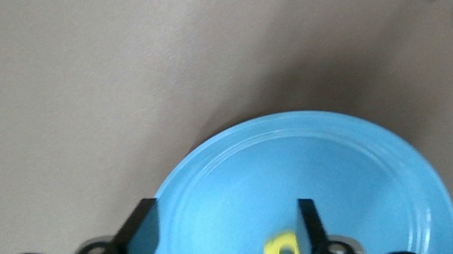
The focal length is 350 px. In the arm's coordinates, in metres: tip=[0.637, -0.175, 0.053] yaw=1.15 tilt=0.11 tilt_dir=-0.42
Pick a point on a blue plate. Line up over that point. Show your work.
Blue plate: pixel (229, 197)
Going straight down, the gripper lands at: (232, 167)
Error right in the image ≈ -0.002 m
Error up in the image ≈ -0.022 m
Image right, in the arm's axes = (cos(yaw), sin(yaw)) = (cos(1.15), sin(1.15)) = (0.408, 0.913)
Image up, in the arm's axes = (-sin(yaw), cos(yaw)) = (-0.913, 0.408)
Move = error right * image right + error up * image up = -0.002 * (0.408, 0.913) + (-0.022) * (-0.913, 0.408) = (0.019, -0.011) m
Target = tip + move = (0.637, -0.175) + (0.019, -0.011) = (0.656, -0.186) m
Distance to move = sqrt(0.019^2 + (-0.011)^2) = 0.022 m
Lined up before moving (within 0.02 m)? 0.022 >= 0.02, so no
